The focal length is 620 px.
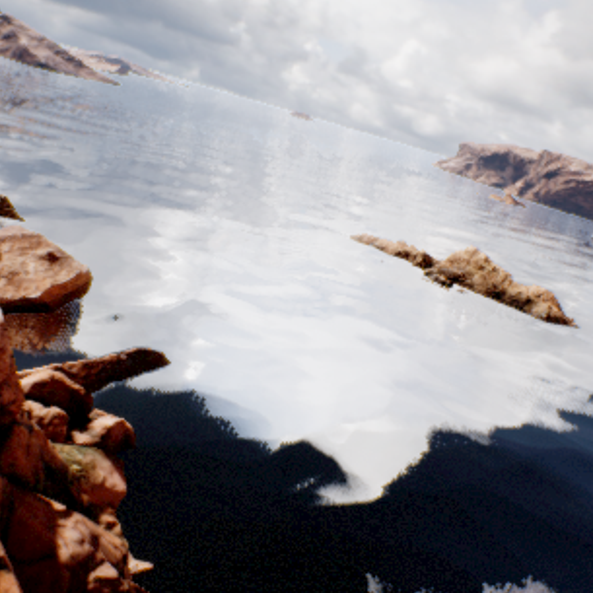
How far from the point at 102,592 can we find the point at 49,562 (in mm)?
1006

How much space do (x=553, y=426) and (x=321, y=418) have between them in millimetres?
10072

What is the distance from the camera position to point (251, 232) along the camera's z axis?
4143 cm

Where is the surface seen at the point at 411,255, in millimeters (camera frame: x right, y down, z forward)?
(8736, -3069, 46823)

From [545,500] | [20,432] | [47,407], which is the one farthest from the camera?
[545,500]

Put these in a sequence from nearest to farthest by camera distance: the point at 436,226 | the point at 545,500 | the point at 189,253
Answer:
the point at 545,500 < the point at 189,253 < the point at 436,226

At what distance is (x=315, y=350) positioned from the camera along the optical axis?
80.0ft

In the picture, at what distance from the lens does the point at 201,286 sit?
2807 cm

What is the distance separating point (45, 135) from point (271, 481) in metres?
50.1

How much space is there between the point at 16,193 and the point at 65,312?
1634 centimetres

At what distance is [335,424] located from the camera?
1901 cm

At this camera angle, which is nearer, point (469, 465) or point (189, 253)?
point (469, 465)

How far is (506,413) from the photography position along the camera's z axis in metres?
23.5

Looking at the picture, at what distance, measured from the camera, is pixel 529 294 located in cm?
4134

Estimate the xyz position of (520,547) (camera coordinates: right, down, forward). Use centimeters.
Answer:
(566, 633, 1550)

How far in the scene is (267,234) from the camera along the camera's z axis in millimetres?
42128

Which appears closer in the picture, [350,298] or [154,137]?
[350,298]

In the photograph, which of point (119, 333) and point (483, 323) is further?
point (483, 323)

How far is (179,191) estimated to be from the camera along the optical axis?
4821 cm

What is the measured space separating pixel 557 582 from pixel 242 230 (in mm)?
30478

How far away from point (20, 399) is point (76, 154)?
45766 mm

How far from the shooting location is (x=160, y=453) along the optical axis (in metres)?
15.2

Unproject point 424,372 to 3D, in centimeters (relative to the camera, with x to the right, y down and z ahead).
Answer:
(530, 312, 2535)
